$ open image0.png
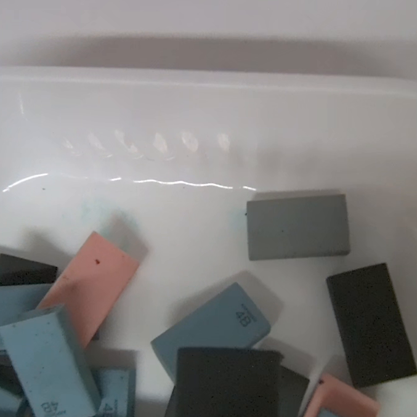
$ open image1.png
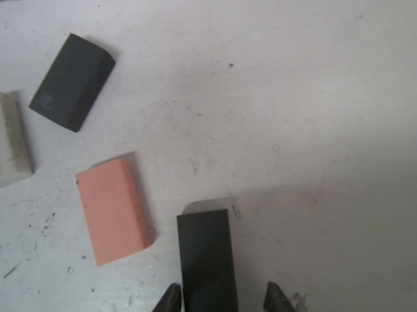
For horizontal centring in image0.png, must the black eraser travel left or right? left
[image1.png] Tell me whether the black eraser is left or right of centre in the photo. left
